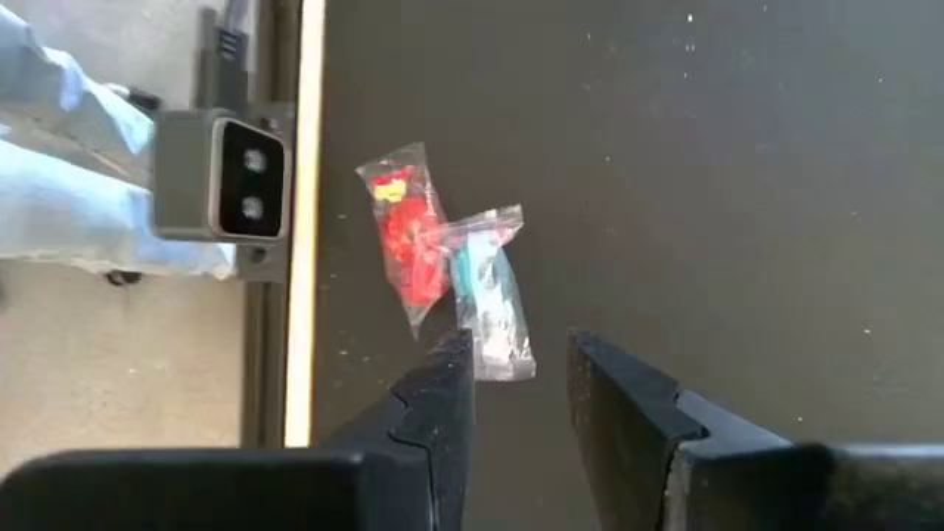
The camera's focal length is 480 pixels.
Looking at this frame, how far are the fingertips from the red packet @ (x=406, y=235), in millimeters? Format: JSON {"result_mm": 105}
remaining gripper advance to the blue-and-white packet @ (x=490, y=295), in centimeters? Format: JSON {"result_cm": 8.8}
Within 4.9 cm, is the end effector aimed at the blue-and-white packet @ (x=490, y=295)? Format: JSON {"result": true}
